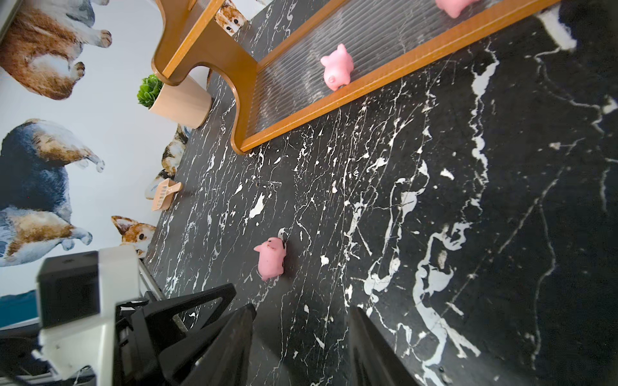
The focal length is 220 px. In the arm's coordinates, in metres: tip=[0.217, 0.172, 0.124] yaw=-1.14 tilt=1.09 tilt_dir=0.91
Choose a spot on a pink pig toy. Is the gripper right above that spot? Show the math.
Pink pig toy: pixel (338, 63)
Where the gripper would land: (395, 313)
Gap right in the image ≈ -0.005 m
Gap up in the image ≈ 0.236 m
Image right, in the arm's axes = (cos(yaw), sin(yaw)) = (cos(-1.14), sin(-1.14)) = (0.418, -0.909)
Image up, in the arm's axes = (-sin(yaw), cos(yaw)) = (0.909, 0.418)
Move = gap right × image right + gap up × image up = -0.005 × (0.418, -0.909) + 0.236 × (0.909, 0.418) = (0.212, 0.103) m
New position = tip + move = (0.217, 0.172) + (0.212, 0.103) = (0.429, 0.275) m
Distance to move = √(0.212² + 0.103²) = 0.236 m
Lined up (within 0.02 m)? 0.236 ≥ 0.02, so no
